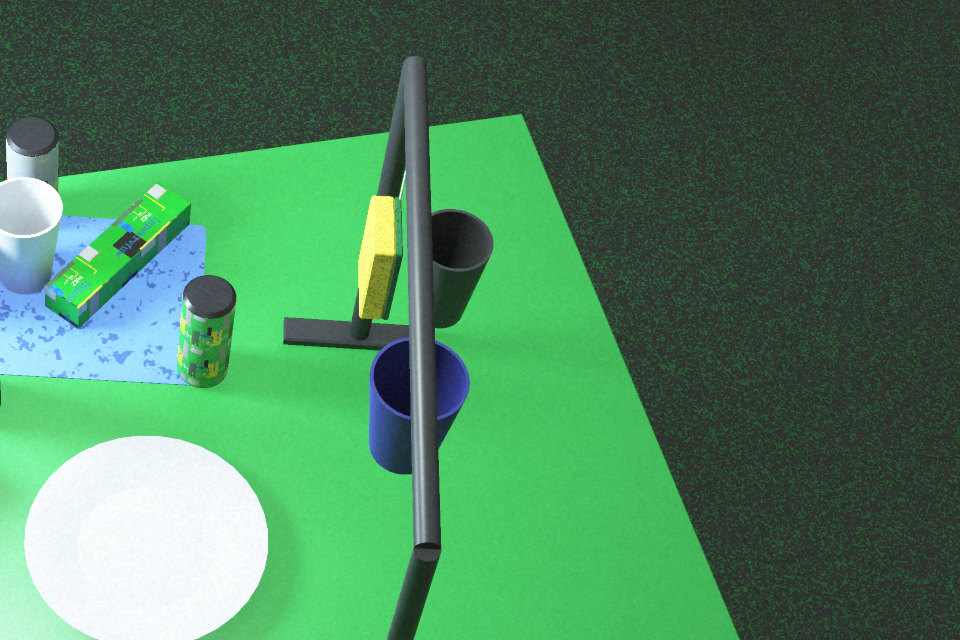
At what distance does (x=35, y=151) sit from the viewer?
2076 millimetres

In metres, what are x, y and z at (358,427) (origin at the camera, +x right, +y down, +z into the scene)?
(-0.126, 0.112, 2.109)

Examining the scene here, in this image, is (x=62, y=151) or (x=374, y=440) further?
(x=62, y=151)

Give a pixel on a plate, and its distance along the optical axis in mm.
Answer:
[146, 540], 1989 mm

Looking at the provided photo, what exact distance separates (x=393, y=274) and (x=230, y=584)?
14.08 inches

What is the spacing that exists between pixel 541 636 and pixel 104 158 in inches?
57.17

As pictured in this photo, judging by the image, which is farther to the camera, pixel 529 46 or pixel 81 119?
pixel 529 46

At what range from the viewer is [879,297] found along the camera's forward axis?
3.276 metres

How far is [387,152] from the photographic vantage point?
1.914m

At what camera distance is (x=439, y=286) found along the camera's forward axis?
68.72 inches

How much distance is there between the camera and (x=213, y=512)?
2.016 metres

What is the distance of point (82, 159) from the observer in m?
3.167

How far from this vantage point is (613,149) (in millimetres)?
3364

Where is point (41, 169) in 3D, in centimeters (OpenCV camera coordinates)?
(-45.3, -15.6, 209.7)

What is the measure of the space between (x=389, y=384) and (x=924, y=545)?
153.8 cm

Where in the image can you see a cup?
(39, 230)

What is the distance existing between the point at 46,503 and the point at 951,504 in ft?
5.167

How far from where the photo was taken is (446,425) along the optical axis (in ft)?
5.396

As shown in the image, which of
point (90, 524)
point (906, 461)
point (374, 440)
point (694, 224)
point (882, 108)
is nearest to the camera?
point (374, 440)
